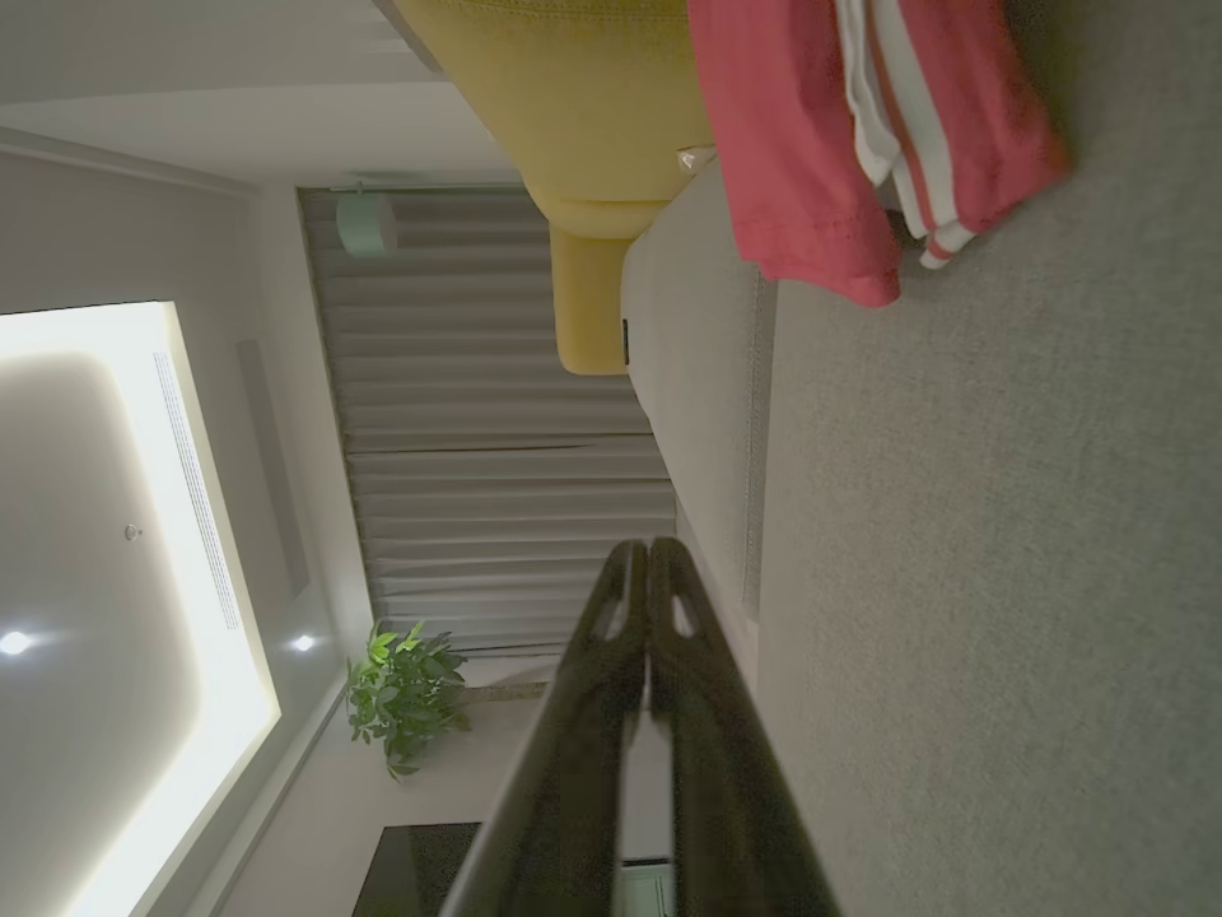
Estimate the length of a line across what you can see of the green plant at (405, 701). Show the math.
Real span ~ 59.2 cm
Edges: (350, 707), (460, 696)
Span in pixels = sqrt((460 - 350)**2 + (707 - 696)**2) = 111 px
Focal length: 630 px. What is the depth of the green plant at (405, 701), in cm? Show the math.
Depth = focal length * real span / span in pixels = 630 * 59.2 / 111 = 336.0 cm
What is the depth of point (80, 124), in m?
1.84
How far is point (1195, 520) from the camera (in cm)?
11.9
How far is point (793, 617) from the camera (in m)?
0.35
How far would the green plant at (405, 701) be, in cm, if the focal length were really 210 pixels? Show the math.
Depth = focal length * real span / span in pixels = 210 * 59.2 / 111 = 112.0 cm
